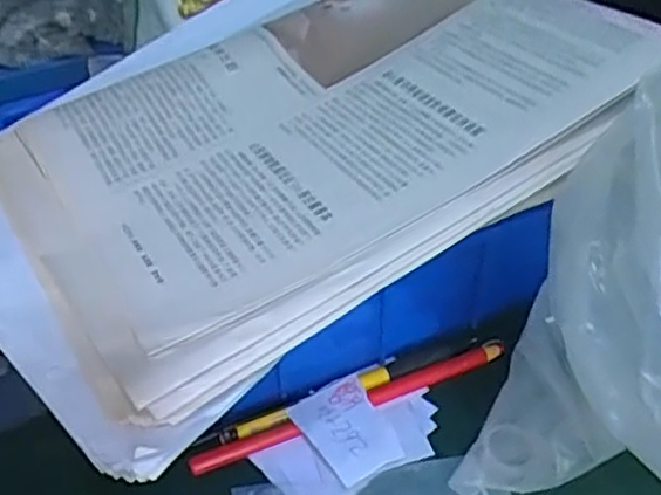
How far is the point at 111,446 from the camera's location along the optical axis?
0.26 metres

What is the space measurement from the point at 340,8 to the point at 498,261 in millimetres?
158

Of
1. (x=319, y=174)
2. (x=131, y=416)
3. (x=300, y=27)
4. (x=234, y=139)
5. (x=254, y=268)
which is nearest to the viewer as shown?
(x=131, y=416)

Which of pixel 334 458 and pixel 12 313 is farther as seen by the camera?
pixel 334 458

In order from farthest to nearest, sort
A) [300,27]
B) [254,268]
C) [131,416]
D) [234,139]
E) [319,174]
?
[300,27]
[234,139]
[319,174]
[254,268]
[131,416]

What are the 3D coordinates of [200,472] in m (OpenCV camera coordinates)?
(-0.060, 0.105, 0.354)

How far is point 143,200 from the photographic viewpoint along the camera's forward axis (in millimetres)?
353

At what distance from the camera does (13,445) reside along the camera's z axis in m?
0.37

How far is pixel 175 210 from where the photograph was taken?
1.146 ft

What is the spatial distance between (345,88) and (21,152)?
0.581ft

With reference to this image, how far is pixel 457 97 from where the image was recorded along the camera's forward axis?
0.34m

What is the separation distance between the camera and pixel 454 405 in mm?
378

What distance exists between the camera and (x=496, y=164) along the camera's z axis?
1.010 ft

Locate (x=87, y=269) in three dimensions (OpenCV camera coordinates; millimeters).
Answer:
(-105, 10, 330)

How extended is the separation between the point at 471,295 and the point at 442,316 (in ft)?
0.06

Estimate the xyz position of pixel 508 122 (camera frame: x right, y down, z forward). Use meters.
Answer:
(0.072, -0.051, 0.323)

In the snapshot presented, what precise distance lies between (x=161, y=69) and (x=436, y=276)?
0.18m

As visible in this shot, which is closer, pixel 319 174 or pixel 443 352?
pixel 319 174

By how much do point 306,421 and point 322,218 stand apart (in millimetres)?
110

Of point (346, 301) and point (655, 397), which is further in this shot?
point (346, 301)

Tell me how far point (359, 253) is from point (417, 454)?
0.12 metres

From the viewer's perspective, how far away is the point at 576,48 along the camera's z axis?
1.116 ft

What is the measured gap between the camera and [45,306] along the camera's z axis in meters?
0.32
